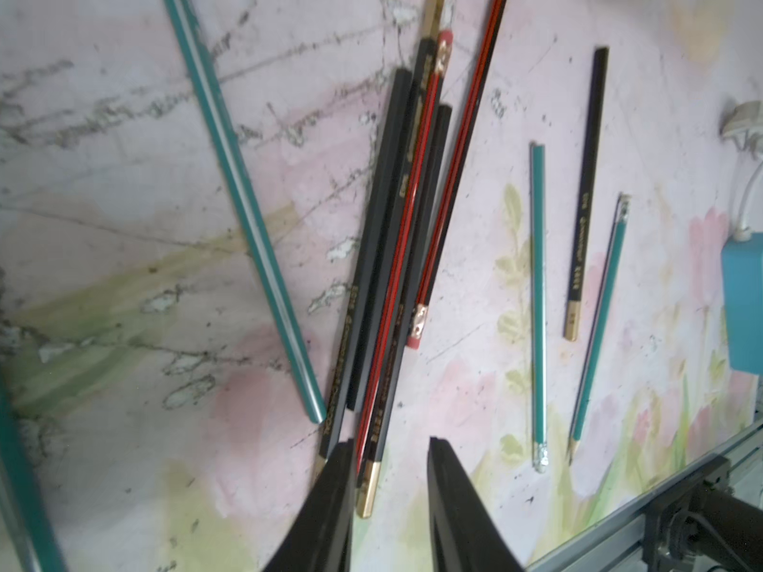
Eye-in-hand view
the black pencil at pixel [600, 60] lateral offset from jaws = right 135 millimetres
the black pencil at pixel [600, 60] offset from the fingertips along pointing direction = 182 millimetres
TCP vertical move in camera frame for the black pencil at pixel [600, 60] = up
